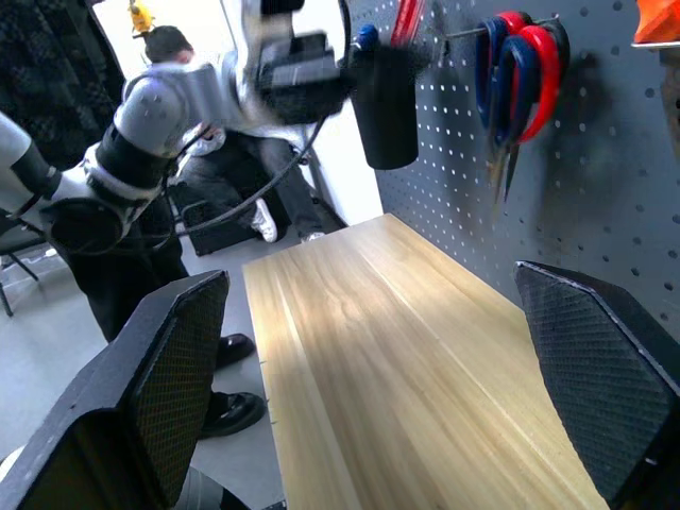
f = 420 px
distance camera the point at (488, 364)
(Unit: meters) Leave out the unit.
0.400
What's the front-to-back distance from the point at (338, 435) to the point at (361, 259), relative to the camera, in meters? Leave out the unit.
0.289
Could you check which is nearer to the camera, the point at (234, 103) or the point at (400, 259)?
point at (234, 103)
